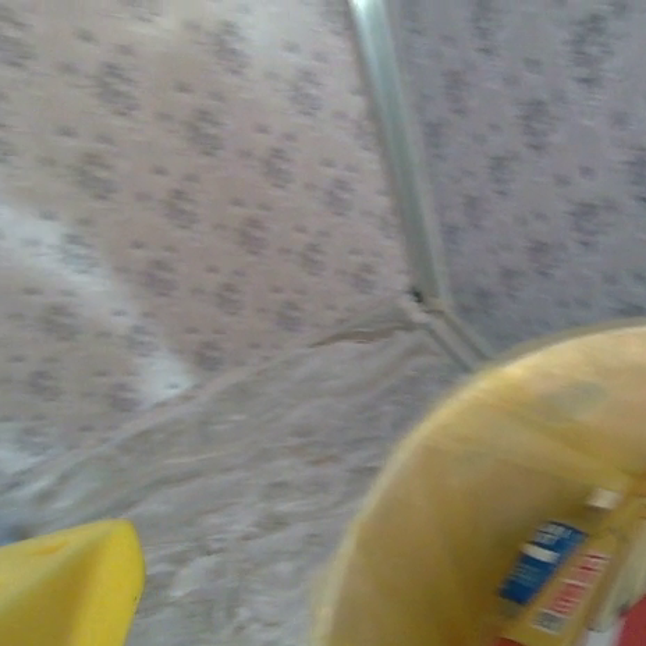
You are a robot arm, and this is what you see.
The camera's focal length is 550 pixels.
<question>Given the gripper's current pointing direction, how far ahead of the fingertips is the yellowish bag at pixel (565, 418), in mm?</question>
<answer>around 148 mm</answer>
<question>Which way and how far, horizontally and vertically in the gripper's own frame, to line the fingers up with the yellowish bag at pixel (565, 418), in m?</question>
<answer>right 0.077 m / down 0.075 m</answer>
